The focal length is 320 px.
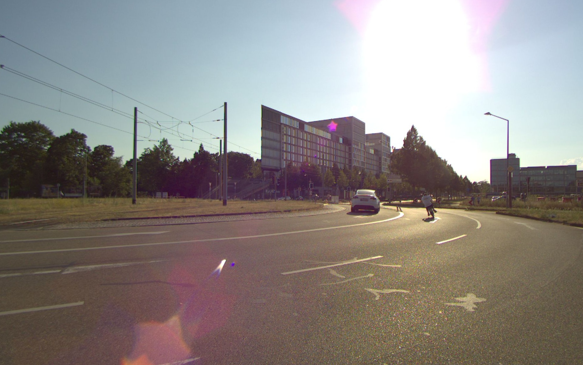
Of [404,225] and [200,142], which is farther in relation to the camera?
[200,142]

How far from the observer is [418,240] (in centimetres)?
956

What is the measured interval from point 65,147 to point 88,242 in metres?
79.2

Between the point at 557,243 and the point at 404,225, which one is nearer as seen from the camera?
the point at 557,243

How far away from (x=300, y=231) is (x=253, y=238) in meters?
2.18

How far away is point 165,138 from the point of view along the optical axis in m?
72.4

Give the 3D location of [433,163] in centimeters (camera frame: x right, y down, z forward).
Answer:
(2715, -346, 6141)

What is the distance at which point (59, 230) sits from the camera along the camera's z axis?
34.3 feet

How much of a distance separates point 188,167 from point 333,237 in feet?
219

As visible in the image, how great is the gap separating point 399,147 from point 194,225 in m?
58.4

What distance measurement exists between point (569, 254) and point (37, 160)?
97.3m

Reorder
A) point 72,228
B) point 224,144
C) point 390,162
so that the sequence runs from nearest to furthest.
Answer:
point 72,228 → point 224,144 → point 390,162

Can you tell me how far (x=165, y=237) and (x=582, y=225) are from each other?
19.0 m

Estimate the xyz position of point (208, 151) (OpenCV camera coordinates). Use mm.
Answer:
(-19395, -6987, 74721)

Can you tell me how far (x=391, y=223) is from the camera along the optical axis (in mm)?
13981

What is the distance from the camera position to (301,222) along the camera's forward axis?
13.5 m

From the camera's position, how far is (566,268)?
6.35 meters

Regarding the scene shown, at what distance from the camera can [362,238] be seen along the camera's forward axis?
9609 mm

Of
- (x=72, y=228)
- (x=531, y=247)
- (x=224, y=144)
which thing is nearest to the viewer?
(x=531, y=247)

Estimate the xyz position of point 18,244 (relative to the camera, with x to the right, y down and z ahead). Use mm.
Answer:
(-6666, 1460, 7768)

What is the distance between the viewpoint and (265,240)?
908cm

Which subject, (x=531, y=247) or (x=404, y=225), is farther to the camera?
(x=404, y=225)

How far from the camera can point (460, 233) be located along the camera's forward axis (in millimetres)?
11190
